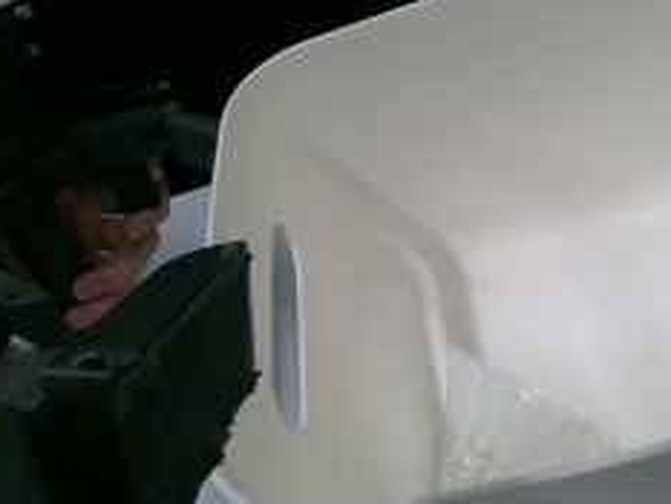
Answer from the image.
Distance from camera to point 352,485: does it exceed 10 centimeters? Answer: yes
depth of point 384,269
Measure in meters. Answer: 0.308 meters or so.
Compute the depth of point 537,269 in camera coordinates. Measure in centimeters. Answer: Around 31.0 centimeters.
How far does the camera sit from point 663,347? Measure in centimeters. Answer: It's roughly 26.9 centimeters from the lens.
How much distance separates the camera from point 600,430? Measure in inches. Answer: Close to 10.2 inches.
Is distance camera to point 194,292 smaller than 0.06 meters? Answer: no
